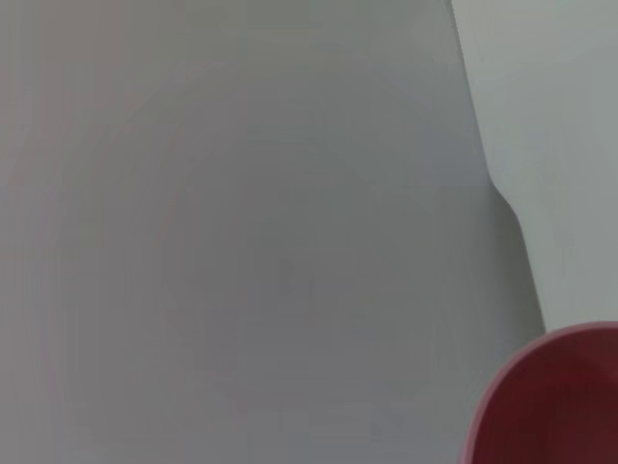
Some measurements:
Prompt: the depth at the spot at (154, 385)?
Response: 0.368 m

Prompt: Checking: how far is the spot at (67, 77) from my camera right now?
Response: 0.420 m

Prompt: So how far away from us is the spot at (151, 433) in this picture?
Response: 0.359 m

